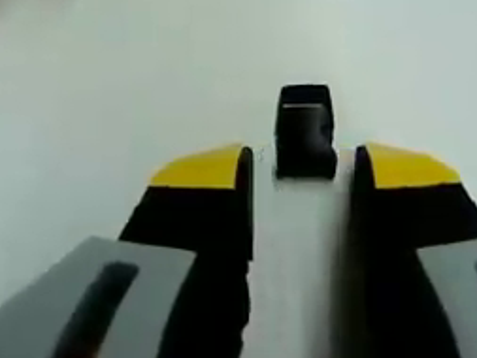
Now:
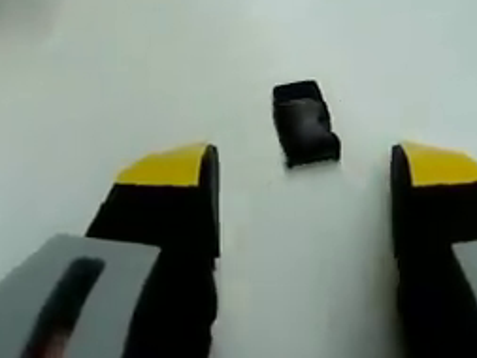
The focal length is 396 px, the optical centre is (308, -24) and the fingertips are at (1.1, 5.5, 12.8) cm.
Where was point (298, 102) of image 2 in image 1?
[308, 107]
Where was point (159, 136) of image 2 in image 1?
[184, 124]
